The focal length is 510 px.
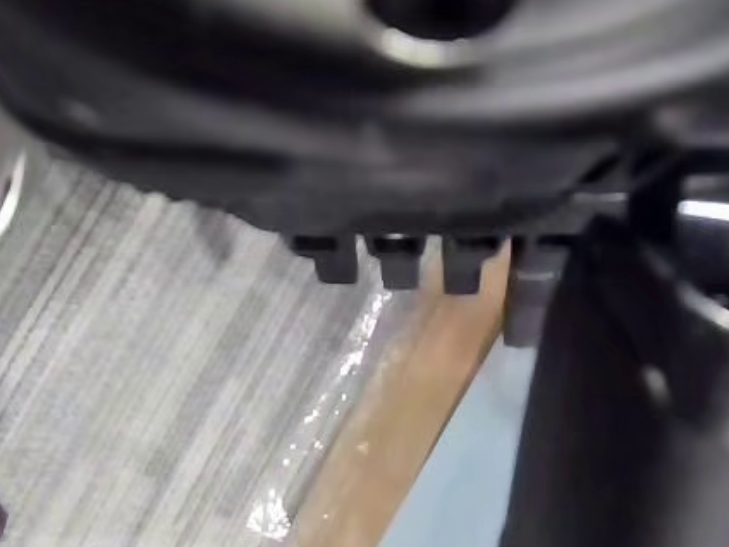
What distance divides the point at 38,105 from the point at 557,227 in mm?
57

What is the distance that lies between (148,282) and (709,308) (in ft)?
2.059

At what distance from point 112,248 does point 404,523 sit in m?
0.422

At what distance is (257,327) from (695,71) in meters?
0.637

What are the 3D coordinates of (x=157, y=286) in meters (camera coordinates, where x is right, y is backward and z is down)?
(-0.229, -0.610, 0.016)

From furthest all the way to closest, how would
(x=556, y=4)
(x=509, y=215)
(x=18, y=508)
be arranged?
(x=18, y=508) → (x=509, y=215) → (x=556, y=4)

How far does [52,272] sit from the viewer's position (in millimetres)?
580

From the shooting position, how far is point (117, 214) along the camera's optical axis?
1.931 ft

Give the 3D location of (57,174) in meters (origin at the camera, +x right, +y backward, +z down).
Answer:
(-0.304, -0.567, -0.097)

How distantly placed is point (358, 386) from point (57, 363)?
331mm

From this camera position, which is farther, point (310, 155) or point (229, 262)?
point (229, 262)

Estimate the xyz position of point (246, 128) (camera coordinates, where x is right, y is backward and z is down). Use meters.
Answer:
(-0.011, -0.052, -0.014)

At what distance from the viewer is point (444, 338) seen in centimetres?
56.6

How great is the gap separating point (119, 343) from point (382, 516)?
34.8 centimetres

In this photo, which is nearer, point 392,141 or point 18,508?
point 392,141

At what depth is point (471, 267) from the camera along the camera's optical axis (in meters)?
0.122

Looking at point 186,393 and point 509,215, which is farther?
point 186,393

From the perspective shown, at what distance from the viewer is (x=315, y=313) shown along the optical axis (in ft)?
2.215

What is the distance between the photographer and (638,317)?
0.044 meters

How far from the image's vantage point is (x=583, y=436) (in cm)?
4.8

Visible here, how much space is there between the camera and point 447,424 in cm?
50.3

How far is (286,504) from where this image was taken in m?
0.705

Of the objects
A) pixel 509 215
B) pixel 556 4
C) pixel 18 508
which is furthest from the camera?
pixel 18 508
